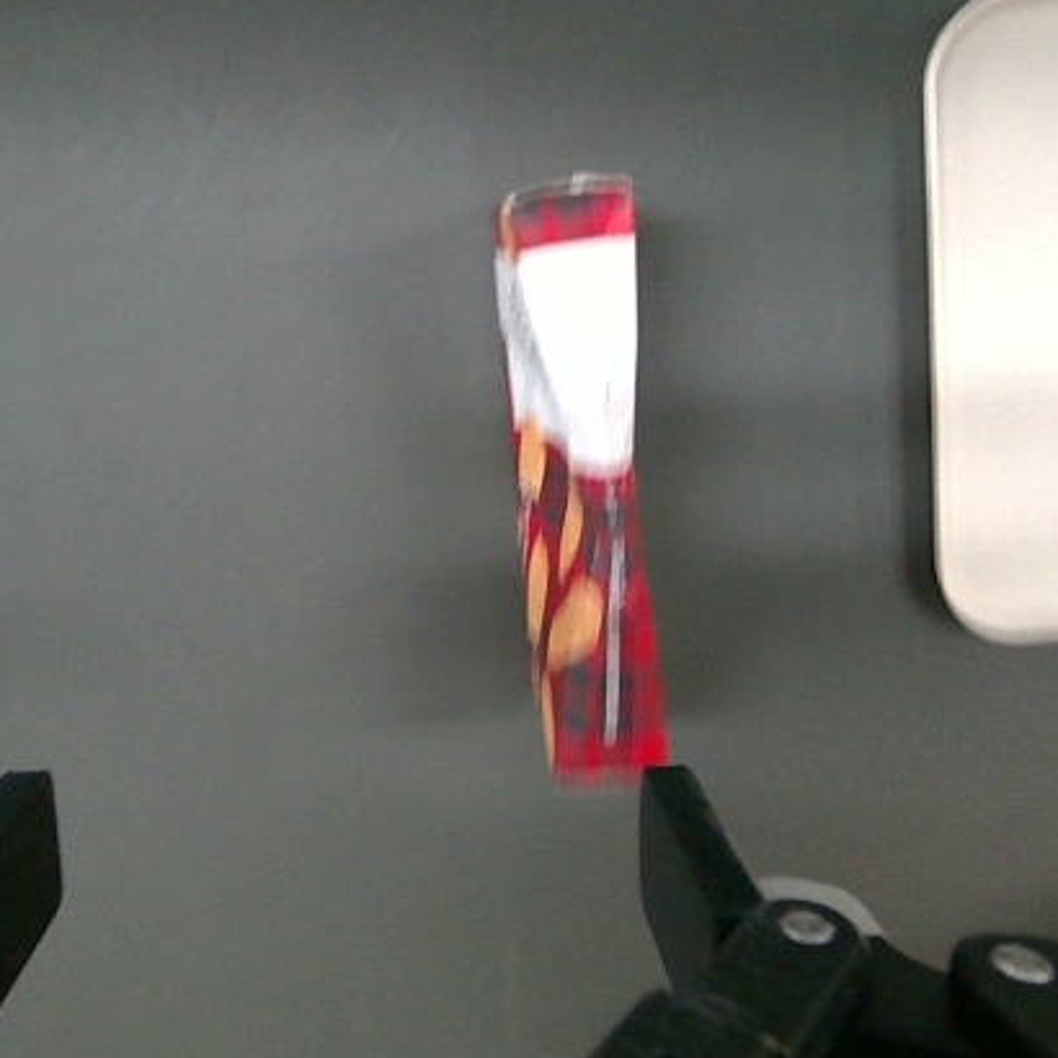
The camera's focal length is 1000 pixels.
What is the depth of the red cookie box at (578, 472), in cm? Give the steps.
Real size ≈ 20.7 cm
Opposite edges: (561, 188), (598, 778)
Size in the image = √((598 − 561)² + (778 − 188)²) = 591 px
Depth = focal length × real size ÷ size in the image = 1000 × 20.7 ÷ 591 = 35.0 cm
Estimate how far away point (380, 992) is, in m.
0.498
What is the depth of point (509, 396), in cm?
43.7
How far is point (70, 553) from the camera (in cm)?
46.3
